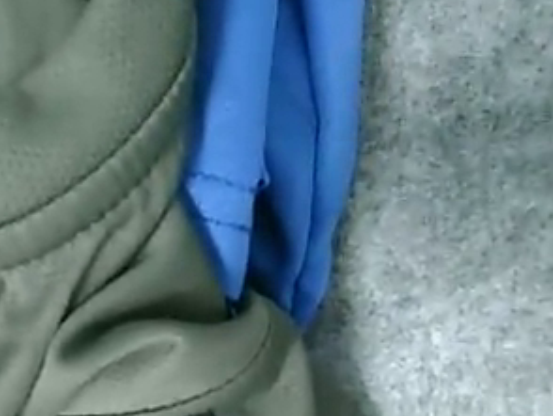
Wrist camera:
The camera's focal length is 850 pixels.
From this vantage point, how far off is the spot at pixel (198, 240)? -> 0.140m.
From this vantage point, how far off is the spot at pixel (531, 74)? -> 0.183m.
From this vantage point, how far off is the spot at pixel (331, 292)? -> 0.194m.
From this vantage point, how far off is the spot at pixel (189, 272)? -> 0.137m.
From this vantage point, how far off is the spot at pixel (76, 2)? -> 0.136m.
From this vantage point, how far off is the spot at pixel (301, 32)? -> 0.166m.
